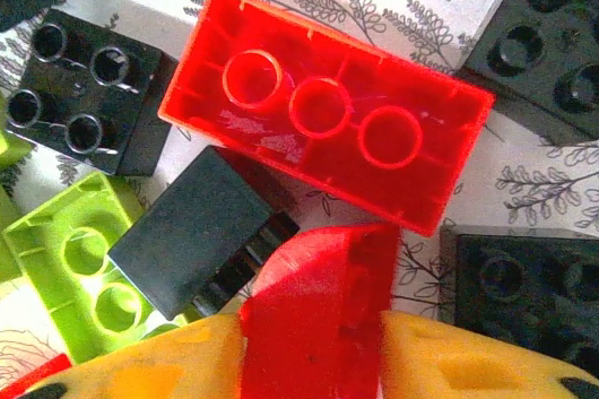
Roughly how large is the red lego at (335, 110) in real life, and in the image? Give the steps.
Real span ≈ 6.3 cm
Opposite edges: (188, 45), (462, 166)
Apparent span = √((462 - 188)² + (166 - 45)²) = 300 px
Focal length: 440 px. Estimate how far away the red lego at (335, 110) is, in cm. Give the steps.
Distance = focal length × real span / apparent span = 440 × 6.3 / 300 = 9.2 cm
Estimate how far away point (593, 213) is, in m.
0.11
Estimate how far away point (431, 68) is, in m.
0.11
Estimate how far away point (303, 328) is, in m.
0.08
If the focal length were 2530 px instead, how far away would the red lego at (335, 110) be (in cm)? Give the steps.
Distance = focal length × real span / apparent span = 2530 × 6.3 / 300 = 53.1 cm
